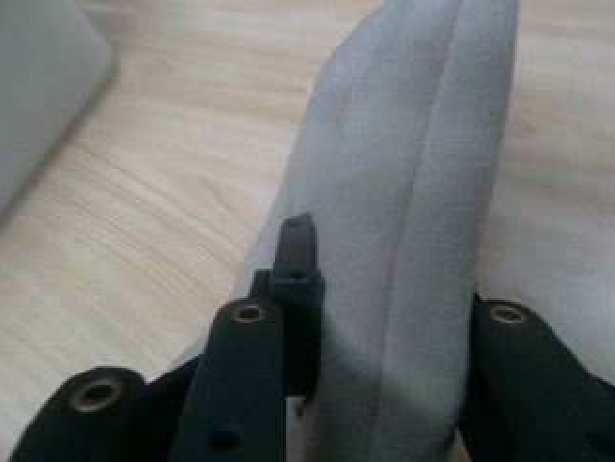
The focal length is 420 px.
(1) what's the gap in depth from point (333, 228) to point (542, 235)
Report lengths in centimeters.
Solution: 4.9
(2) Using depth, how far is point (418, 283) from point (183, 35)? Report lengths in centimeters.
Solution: 23.2
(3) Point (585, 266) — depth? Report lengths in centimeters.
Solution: 12.5
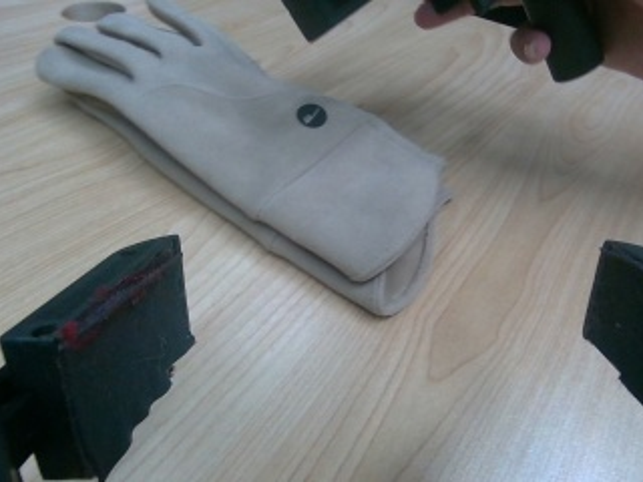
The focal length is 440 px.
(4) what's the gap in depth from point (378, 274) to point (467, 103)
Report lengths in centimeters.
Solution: 12.2
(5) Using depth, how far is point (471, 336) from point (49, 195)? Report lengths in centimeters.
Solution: 20.4
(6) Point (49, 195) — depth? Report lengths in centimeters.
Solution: 21.6
